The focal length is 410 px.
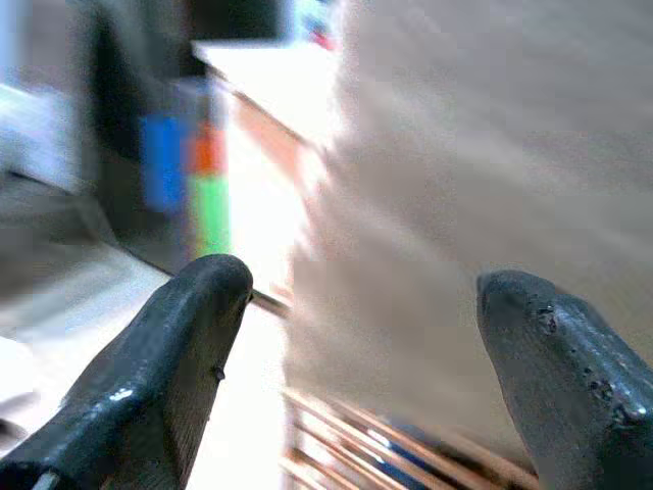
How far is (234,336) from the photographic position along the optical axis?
10.0 cm

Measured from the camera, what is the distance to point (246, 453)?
3.030 ft

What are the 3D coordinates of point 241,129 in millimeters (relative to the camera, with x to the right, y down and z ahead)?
(-207, -267, 985)

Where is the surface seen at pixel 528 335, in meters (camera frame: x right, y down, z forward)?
(0.038, 0.018, 0.078)

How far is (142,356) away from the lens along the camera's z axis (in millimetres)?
62

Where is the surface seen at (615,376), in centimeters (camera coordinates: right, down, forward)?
(4.2, 2.0, 6.1)

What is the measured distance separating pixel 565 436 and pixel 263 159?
0.965m

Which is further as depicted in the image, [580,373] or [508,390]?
[508,390]

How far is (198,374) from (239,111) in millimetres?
974

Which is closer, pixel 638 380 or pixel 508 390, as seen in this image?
pixel 638 380

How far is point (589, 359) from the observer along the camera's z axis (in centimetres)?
6.4

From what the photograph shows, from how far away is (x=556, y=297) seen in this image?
2.90 inches

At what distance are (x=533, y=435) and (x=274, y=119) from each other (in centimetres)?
92.7

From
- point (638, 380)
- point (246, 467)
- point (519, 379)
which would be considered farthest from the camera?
point (246, 467)

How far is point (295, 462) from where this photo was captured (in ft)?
2.509

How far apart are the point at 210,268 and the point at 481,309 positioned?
0.216ft

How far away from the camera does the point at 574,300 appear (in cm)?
7.2

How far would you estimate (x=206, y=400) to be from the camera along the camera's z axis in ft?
0.257

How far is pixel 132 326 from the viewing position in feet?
0.226

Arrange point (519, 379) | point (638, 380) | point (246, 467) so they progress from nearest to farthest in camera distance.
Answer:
point (638, 380)
point (519, 379)
point (246, 467)

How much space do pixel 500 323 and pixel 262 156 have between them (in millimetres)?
943
